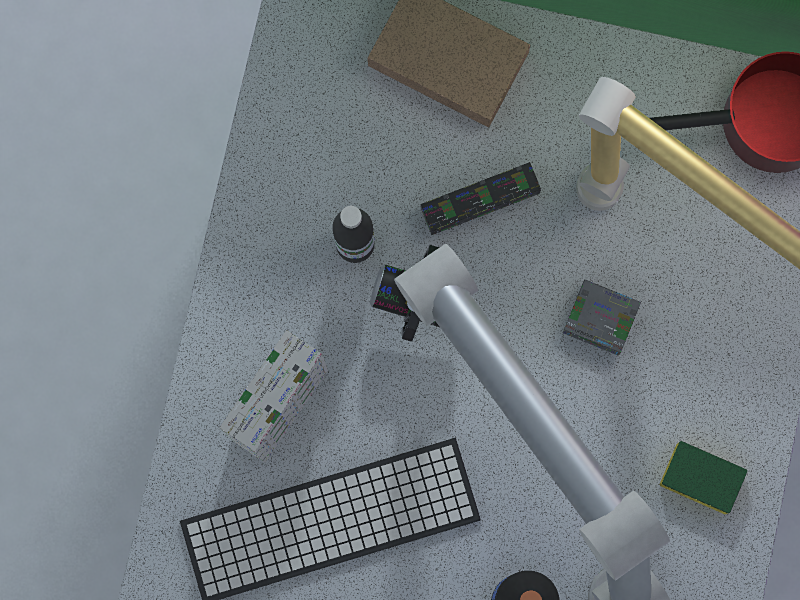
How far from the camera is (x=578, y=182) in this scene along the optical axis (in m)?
3.33

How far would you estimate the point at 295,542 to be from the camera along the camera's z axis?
3266 millimetres

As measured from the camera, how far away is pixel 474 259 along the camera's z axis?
334.4 cm

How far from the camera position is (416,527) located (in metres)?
3.27

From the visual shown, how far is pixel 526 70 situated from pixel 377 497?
70.1 centimetres

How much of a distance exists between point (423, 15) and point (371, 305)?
47.0 centimetres

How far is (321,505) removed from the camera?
327.3cm

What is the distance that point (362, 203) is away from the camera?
335.8 centimetres

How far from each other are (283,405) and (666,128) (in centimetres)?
71.4

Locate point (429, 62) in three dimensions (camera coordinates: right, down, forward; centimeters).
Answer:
(4.5, -36.3, 333.7)

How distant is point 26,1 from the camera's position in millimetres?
4255

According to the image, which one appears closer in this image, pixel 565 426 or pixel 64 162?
pixel 565 426

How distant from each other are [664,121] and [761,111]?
0.20 m

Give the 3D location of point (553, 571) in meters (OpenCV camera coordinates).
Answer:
(0.230, 0.408, 3.274)

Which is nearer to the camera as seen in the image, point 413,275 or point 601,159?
point 413,275

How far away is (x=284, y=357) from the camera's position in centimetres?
310.9
